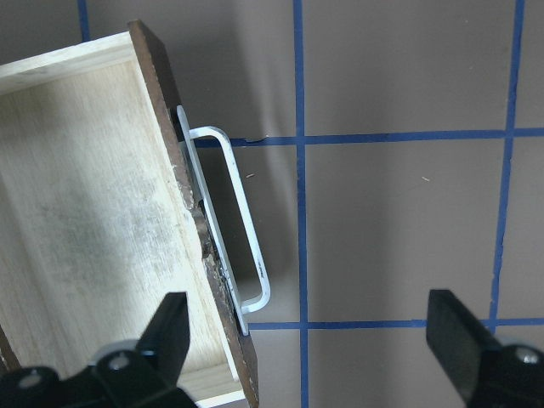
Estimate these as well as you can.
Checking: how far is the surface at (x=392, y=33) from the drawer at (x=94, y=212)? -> Roughly 0.36 m in a straight line.
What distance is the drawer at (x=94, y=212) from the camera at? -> 0.36 m from the camera.
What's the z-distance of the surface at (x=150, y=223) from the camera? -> I'd estimate 0.37 m.
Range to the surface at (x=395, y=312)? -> 0.50 m from the camera.
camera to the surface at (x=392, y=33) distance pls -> I'd say 0.43 m.
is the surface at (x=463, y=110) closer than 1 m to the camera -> yes
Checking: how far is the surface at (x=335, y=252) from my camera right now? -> About 0.49 m from the camera.
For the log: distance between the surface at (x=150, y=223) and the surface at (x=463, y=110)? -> Close to 0.36 m.
